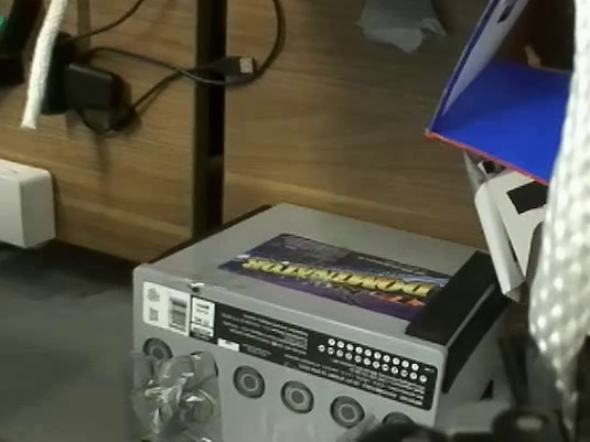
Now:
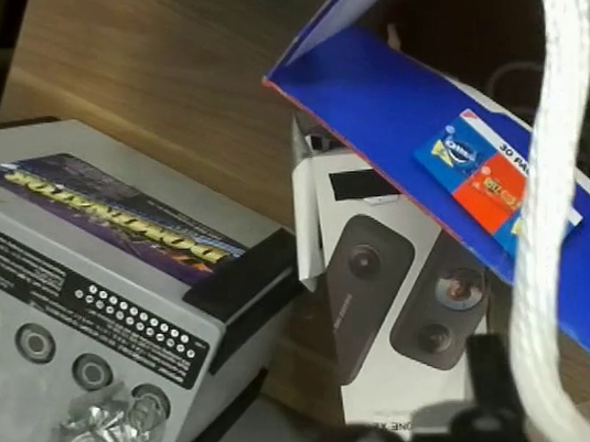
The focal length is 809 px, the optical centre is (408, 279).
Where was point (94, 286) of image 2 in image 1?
[332, 338]
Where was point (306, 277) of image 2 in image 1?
[508, 289]
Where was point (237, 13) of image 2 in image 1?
[393, 73]
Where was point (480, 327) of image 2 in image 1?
out of view
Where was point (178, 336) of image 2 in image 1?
[409, 366]
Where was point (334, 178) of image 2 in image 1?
[512, 194]
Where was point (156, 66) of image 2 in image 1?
[337, 139]
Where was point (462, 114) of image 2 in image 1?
out of view
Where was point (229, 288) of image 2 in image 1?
[443, 314]
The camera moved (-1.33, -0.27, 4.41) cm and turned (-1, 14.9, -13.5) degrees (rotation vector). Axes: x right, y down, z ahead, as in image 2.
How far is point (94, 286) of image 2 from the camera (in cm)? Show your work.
Same point in image 1: (332, 338)
Lens distortion: small
Without the rotation = (332, 338) rotated by (1, -14.9, 13.5) degrees = (100, 281)
Shift in x = 100 - 94 = 6 px, too small to triangulate
Depth by eye ≈ 44.4 cm
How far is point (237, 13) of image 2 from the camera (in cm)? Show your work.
Same point in image 1: (393, 73)
Lens distortion: small
Without the rotation = (393, 73) rotated by (1, -14.9, 13.5) degrees = (231, 28)
Shift in y = 28 - 13 = 15 px
Pixels from centre = 28 - 279 = -251 px
Depth = (focal length × move down - pixels from centre × move ahead) / shift = (809 × (-0.27) - (-251) × 4.41) / 15 = (-218.43 - (-1106.91)) / 15 = 888.48 / 15 = 59.2 cm
